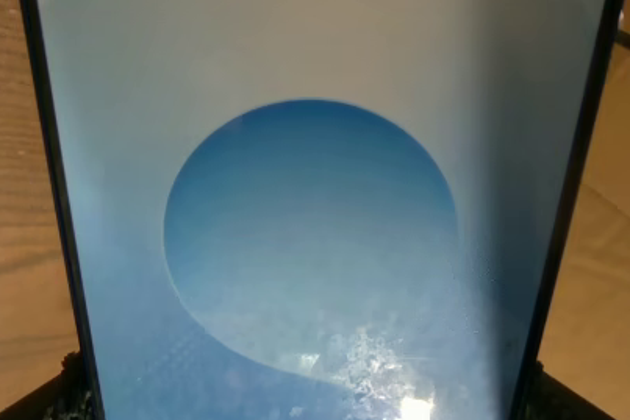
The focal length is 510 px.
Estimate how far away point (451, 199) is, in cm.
7.7
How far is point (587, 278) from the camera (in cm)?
77.9
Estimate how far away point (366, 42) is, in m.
0.069
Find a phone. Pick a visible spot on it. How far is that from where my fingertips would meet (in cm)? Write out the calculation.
Where the fingertips would meet: pixel (303, 395), depth ≈ 9.5 cm
Phone: pixel (321, 91), depth ≈ 7.1 cm
Ahead = object depth − fingertip depth = 7.1 − 9.5 = -2.4 cm
Right of the fingertips ≈ 0.3 cm
Down from the fingertips ≈ -5.1 cm
Total distance = √(ahead² + right² + down²) = √((-2.4)² + 0.3² + (-5.1)²) = 5.6 cm
